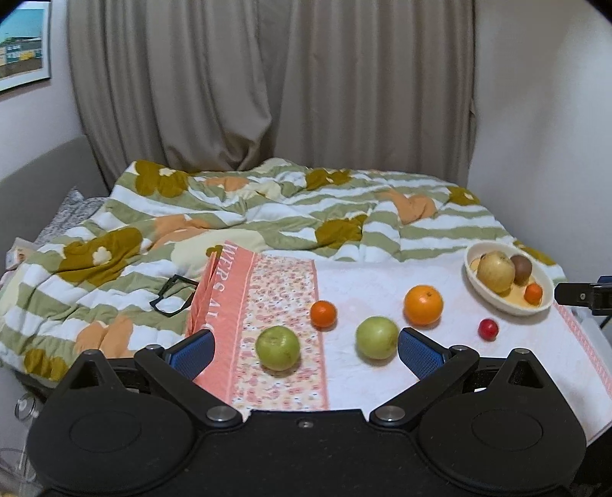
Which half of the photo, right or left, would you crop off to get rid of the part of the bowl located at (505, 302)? right
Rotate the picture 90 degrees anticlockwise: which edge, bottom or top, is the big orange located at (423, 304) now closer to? top
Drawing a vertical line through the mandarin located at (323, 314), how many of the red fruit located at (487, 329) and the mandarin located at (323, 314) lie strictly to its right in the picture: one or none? one
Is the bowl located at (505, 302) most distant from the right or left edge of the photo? left
